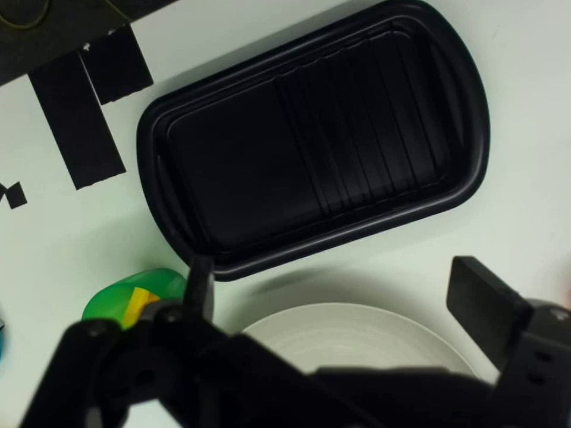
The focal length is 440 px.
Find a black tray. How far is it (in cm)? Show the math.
Location: (317, 146)
Edges: (151, 211), (479, 80)
Span in the image = √((479 - 151)² + (211 - 80)²) = 353 px
Physical span ≈ 25.3 cm
Depth = focal length · physical span / span in the image = 440 · 25.3 / 353 = 31.5 cm
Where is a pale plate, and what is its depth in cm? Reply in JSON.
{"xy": [323, 334], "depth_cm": 36.8}
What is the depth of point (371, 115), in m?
0.331
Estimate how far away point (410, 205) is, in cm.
32.3
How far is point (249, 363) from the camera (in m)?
0.089
